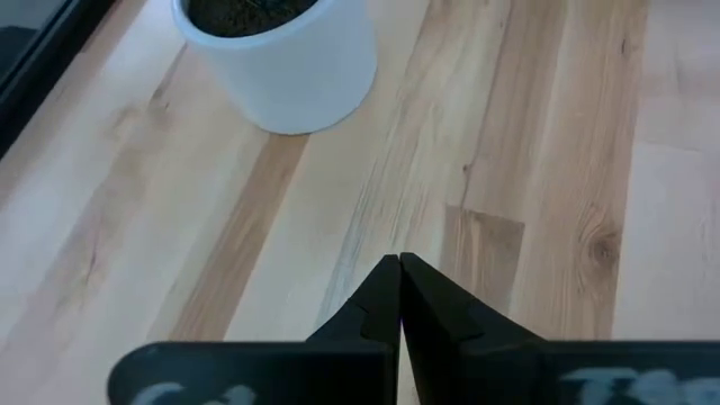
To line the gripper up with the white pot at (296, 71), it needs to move four centimetres left.
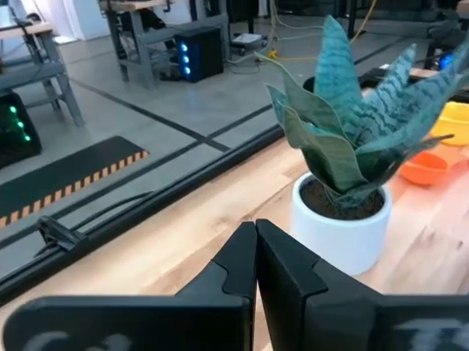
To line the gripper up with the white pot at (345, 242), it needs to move ten centimetres right.
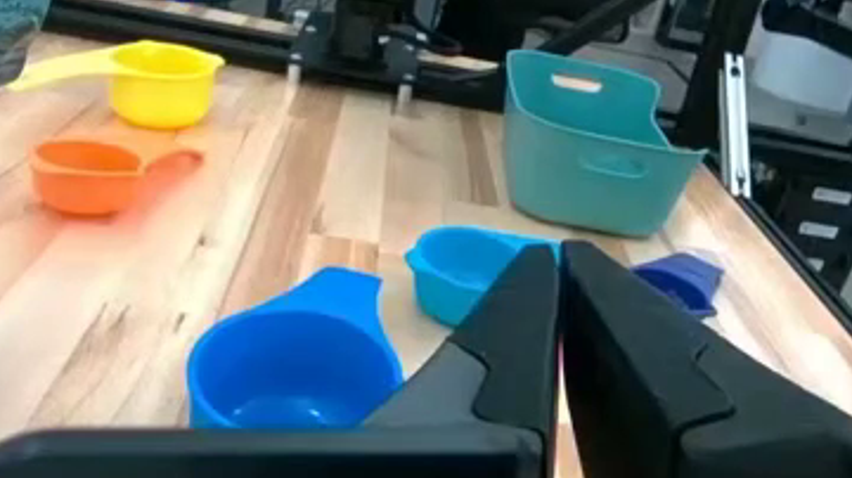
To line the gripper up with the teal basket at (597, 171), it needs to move seven centimetres right.
